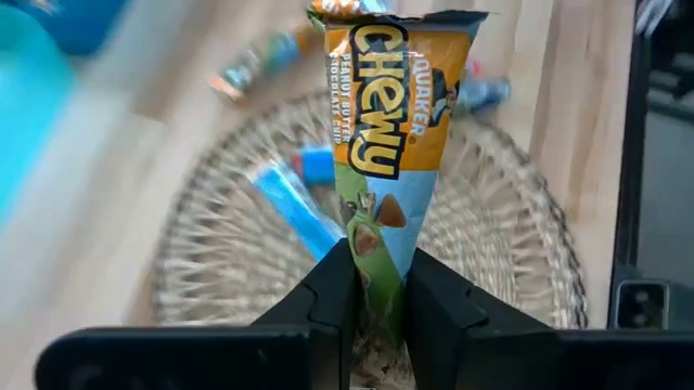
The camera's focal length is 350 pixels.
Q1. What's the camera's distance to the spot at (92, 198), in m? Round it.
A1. 0.32 meters.

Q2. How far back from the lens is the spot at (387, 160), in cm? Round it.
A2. 8 centimeters.

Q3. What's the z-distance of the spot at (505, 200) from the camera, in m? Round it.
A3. 0.34 meters.

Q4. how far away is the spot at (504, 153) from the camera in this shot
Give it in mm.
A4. 352 millimeters.

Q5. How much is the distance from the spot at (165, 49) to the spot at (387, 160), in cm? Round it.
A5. 38 centimeters.

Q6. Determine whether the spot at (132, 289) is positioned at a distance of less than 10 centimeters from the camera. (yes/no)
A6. No.

